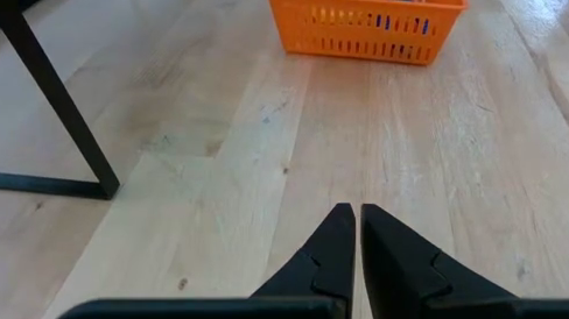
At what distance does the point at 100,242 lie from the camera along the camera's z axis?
21.1cm

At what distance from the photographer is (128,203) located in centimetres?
22.9

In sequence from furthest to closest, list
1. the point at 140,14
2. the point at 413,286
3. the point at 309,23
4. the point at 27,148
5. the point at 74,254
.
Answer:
the point at 140,14, the point at 309,23, the point at 27,148, the point at 74,254, the point at 413,286

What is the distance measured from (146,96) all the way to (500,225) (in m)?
0.263

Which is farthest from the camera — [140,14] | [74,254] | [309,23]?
[140,14]

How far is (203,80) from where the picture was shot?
1.025ft

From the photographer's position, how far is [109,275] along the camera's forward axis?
19.7 cm

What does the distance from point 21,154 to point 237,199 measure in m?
0.152

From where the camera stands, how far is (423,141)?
9.87 inches

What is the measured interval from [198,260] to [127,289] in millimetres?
35

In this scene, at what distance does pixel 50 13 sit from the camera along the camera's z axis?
1.345 feet

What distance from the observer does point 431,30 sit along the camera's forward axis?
27.9 centimetres

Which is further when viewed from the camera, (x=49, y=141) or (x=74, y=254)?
(x=49, y=141)

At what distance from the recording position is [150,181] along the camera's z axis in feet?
0.788

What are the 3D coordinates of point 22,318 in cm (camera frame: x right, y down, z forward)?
(-12.0, 7.3, 18.6)

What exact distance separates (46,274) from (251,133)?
0.139 meters

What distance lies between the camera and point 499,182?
0.730ft

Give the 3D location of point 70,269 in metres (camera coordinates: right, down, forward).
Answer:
(-0.108, 0.056, 0.202)

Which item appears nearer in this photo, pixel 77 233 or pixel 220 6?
pixel 77 233

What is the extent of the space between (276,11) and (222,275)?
20.6 cm

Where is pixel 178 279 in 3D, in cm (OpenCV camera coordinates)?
(-5.2, 6.0, 19.3)

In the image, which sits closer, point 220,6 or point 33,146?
point 33,146
